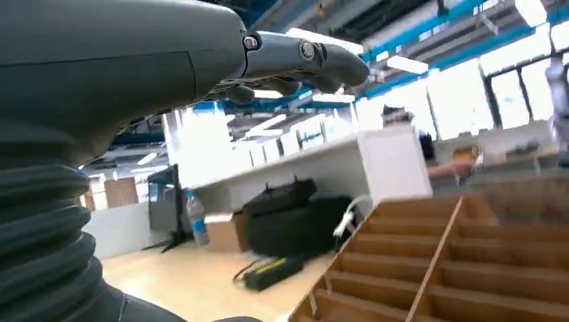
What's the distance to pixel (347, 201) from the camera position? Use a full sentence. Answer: Looking through the camera, pixel (347, 201) is about 736 mm away.
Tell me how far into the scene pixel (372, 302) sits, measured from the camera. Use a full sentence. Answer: The z-distance from the camera to pixel (372, 302) is 237 mm.
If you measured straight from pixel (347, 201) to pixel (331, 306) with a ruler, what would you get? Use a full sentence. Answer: As the crow flies, pixel (347, 201) to pixel (331, 306) is 505 mm.
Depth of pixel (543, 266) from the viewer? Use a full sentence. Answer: The z-distance from the camera to pixel (543, 266) is 192 mm.
